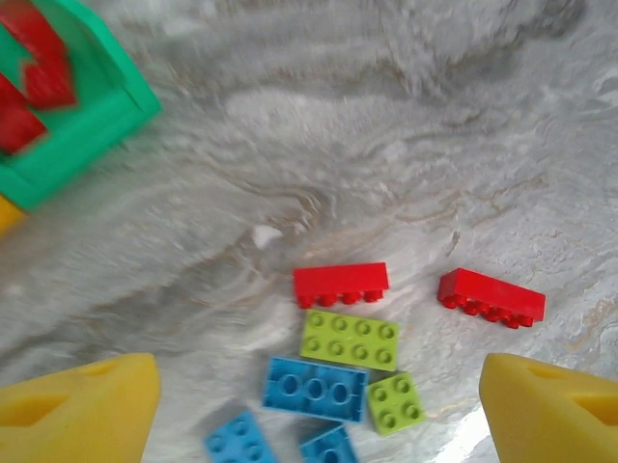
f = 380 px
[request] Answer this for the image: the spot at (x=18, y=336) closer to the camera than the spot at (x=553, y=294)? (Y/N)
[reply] Y.
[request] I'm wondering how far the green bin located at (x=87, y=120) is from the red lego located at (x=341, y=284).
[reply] Taking depth into account, the red lego located at (x=341, y=284) and the green bin located at (x=87, y=120) are 8.2 in apart.
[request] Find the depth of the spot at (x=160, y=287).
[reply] The photo places the spot at (x=160, y=287) at a depth of 10.7 in.
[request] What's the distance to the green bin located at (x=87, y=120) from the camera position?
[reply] The camera's distance to the green bin located at (x=87, y=120) comes out to 10.3 in.
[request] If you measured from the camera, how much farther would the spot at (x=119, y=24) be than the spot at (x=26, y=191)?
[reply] The depth of the spot at (x=119, y=24) exceeds that of the spot at (x=26, y=191) by 3.8 in.
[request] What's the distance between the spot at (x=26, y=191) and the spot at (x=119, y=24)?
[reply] The Euclidean distance from the spot at (x=26, y=191) to the spot at (x=119, y=24) measures 7.6 in.
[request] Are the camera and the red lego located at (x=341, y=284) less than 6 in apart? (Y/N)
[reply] N.
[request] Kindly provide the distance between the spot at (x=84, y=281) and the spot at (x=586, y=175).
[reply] As the crow flies, the spot at (x=84, y=281) to the spot at (x=586, y=175) is 16.6 in.
